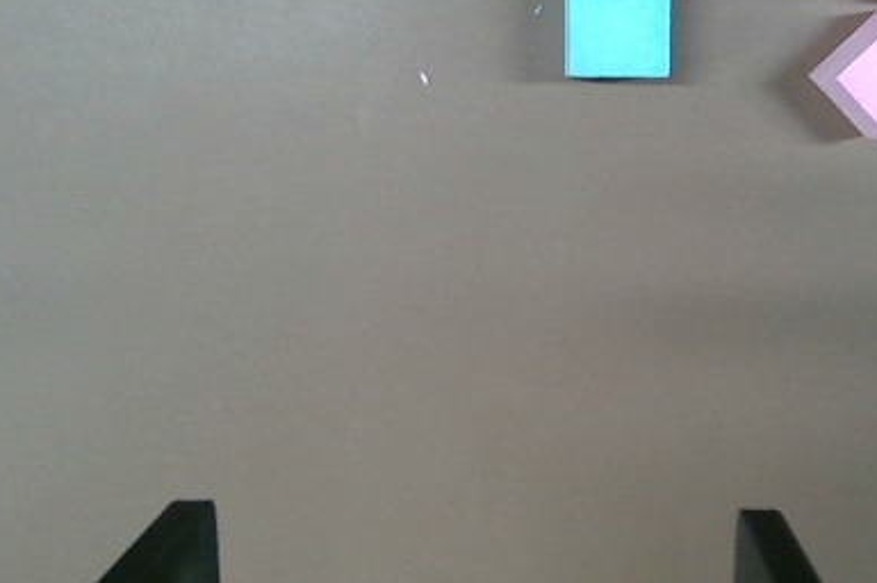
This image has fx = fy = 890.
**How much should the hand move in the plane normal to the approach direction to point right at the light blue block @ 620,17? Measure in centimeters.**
right 6.3, then up 15.2

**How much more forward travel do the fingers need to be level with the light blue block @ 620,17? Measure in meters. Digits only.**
0.387

